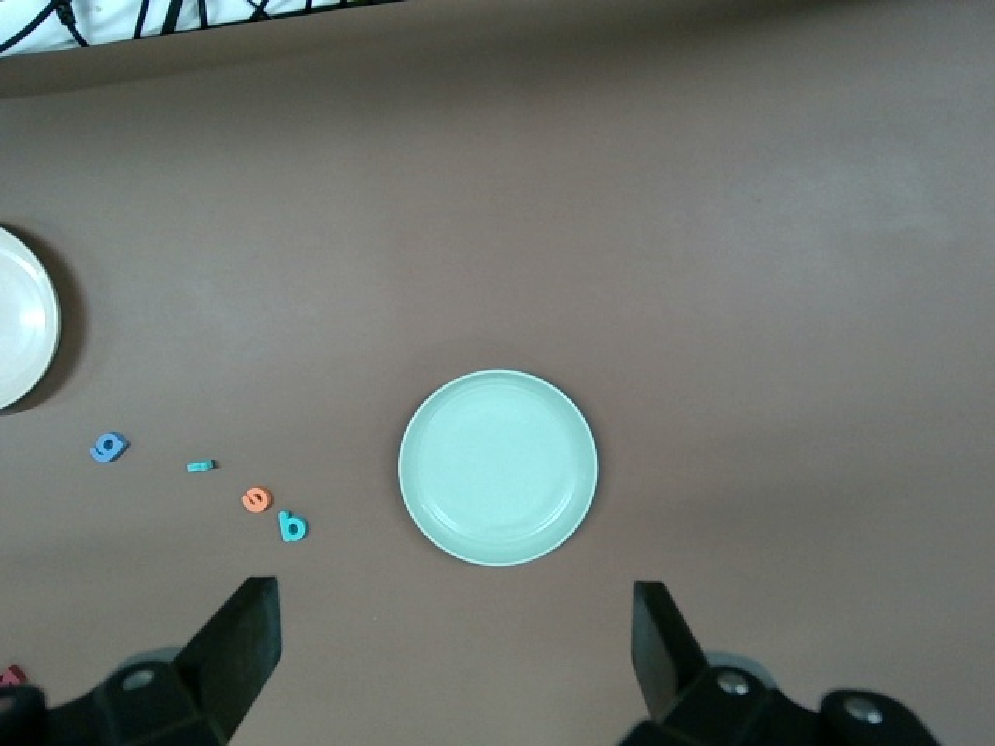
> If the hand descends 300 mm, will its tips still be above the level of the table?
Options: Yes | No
Yes
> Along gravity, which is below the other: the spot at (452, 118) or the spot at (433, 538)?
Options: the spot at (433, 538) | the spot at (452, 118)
the spot at (452, 118)
